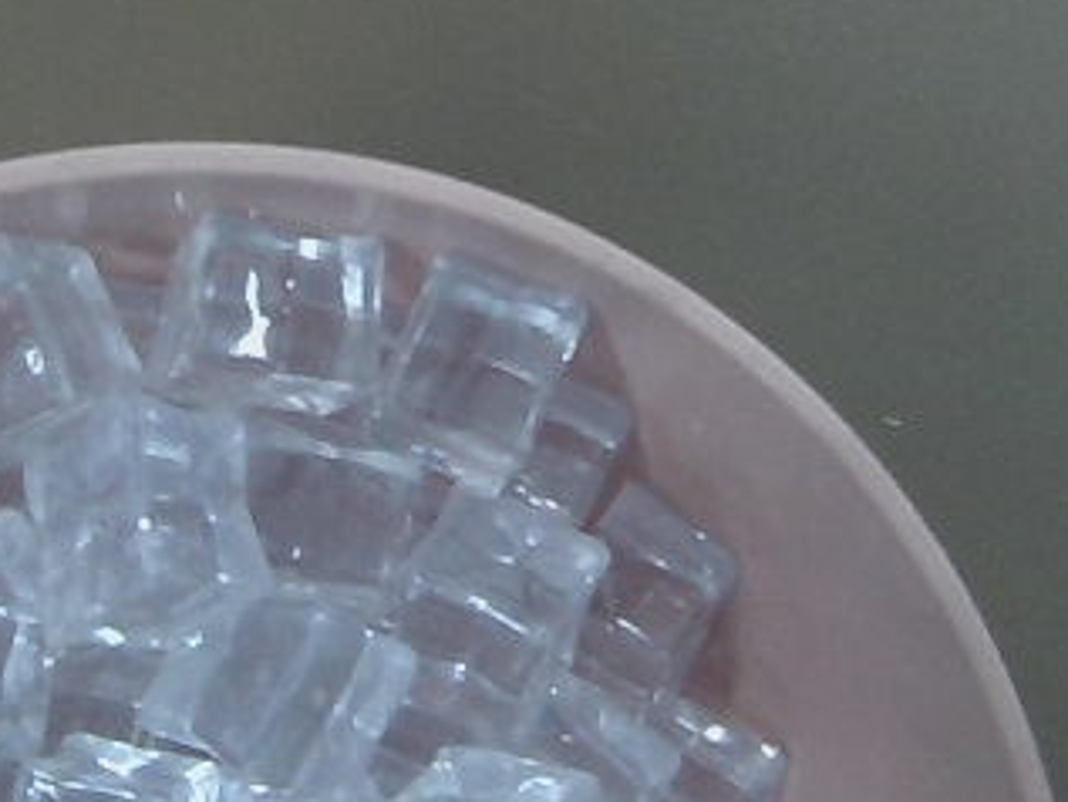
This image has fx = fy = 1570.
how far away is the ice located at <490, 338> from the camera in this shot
19.4cm

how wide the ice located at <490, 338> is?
2.0cm

